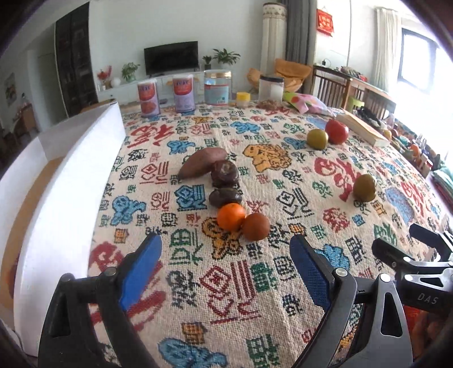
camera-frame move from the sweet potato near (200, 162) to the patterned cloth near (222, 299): 1.4 in right, 5.8 in down and 4.5 in back
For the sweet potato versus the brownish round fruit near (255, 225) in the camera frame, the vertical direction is up.
